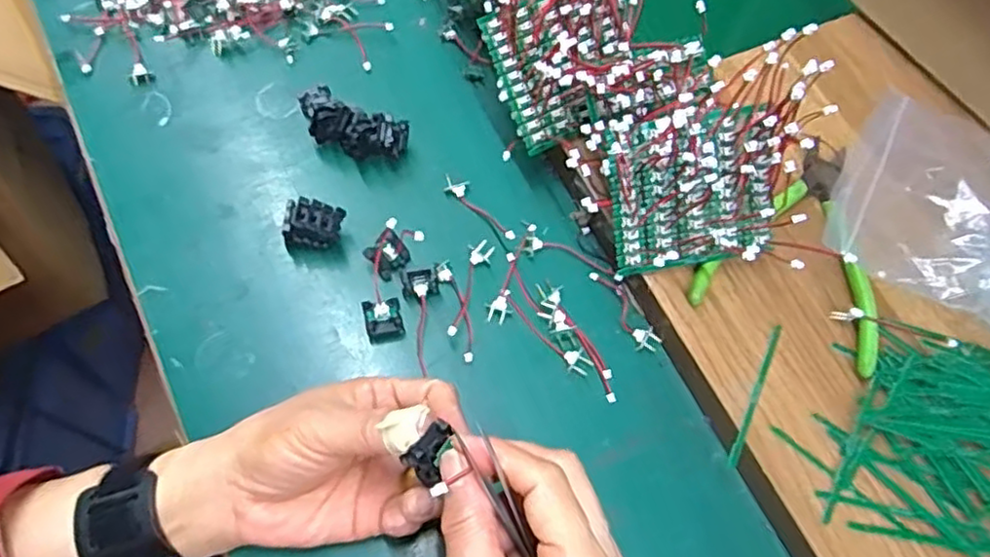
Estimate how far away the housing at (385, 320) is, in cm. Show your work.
Edges: (369, 300), (377, 344)
Real size across the view ~ 2.5 cm
Size in pixels = sqrt((377 - 369)**2 + (344 - 300)**2) = 45 px
Focal length ~ 670 px
Distance = focal length * real size / size in pixels = 670 * 2.5 / 45 = 37.2 cm
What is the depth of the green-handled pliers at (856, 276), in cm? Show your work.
Edges: (810, 149), (867, 380)
Real size across the view ~ 13.7 cm
Size in pixels = sqrt((867 - 810)**2 + (380 - 149)**2) = 238 px
Distance = focal length * real size / size in pixels = 670 * 13.7 / 238 = 38.6 cm
